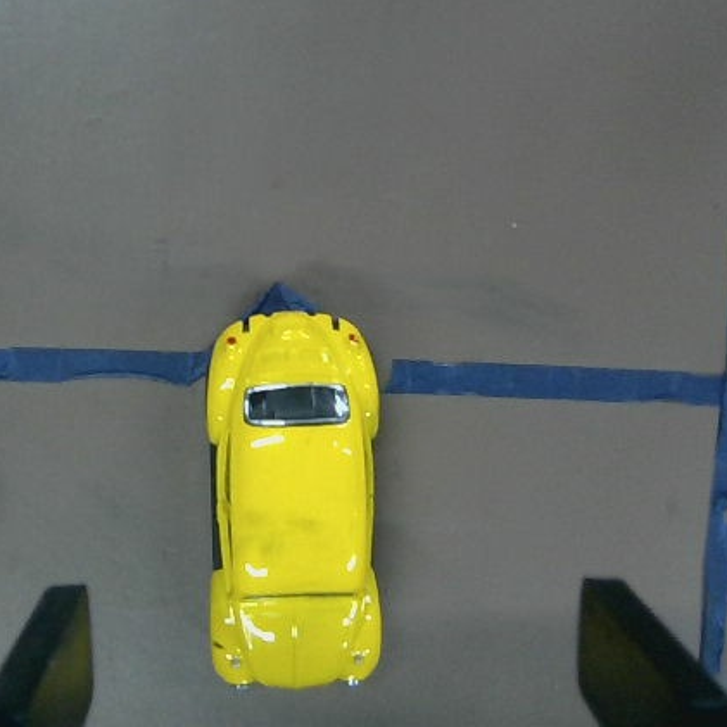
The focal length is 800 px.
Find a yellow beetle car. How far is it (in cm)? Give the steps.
Position in the image: (292, 389)
Opposite edges: (292, 311), (295, 686)
Span in pixels = sqrt((295 - 292)^2 + (686 - 311)^2) = 375 px
Physical span: about 10.0 cm
Distance = focal length * physical span / span in pixels = 800 * 10.0 / 375 = 21.3 cm
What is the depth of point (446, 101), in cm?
22.5
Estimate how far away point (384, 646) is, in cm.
24.3
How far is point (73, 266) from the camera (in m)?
0.23
